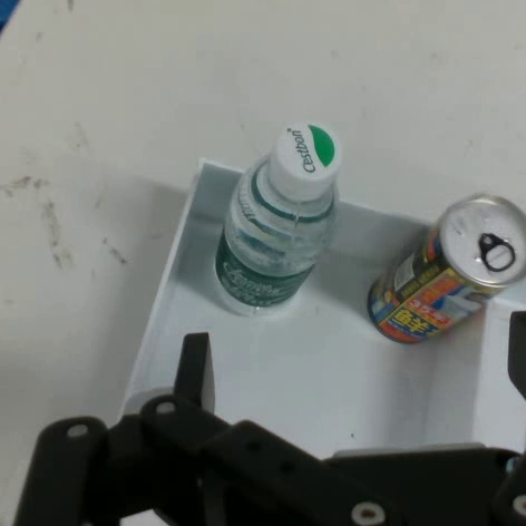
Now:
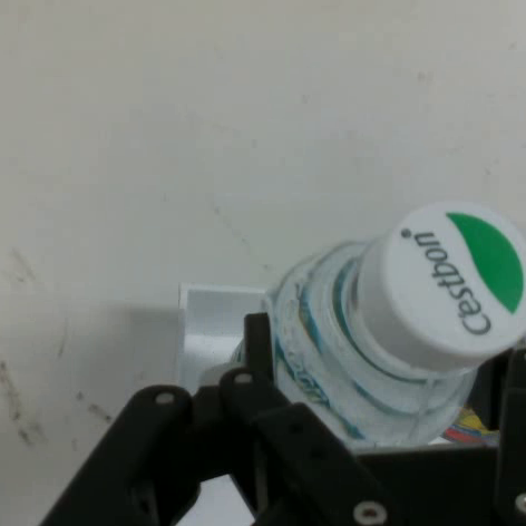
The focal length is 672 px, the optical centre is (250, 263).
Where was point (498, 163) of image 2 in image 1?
[485, 138]
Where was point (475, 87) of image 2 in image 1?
[482, 73]
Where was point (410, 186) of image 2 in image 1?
[406, 141]
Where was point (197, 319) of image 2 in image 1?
[207, 197]
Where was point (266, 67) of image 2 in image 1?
[310, 21]
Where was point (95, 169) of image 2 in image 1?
[152, 74]
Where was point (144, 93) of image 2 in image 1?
[205, 22]
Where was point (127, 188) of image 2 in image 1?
[175, 94]
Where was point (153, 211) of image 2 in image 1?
[191, 115]
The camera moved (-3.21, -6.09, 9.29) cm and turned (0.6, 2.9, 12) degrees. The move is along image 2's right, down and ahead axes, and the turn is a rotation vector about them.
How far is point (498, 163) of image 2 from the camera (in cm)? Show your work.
Match in image 1: (485, 138)
Lens distortion: small
Without the rotation = (485, 138) rotated by (-0.6, -2.9, -12) degrees = (418, 105)
Shift in x = 418 − 498 = -80 px
Pixels from centre = 418 − 250 = 168 px
Depth = (focal length × move right − pixels from centre × move ahead) ÷ shift = (672 × (-3.21) − 168 × 9.29) ÷ (-80) = (-2157.12 − 1560.72) ÷ (-80) = -3717.84 ÷ (-80) = 46.5 cm
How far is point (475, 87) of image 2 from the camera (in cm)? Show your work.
Match in image 1: (482, 73)
Lens distortion: small
Without the rotation = (482, 73) rotated by (-0.6, -2.9, -12) degrees = (401, 43)
Shift in x = 401 − 475 = -74 px
Pixels from centre = 401 − 250 = 151 px
Depth = (focal length × move right − pixels from centre × move ahead) ÷ shift = (672 × (-3.21) − 151 × 9.29) ÷ (-74) = (-2157.12 − 1402.79) ÷ (-74) = -3559.91 ÷ (-74) = 48.1 cm
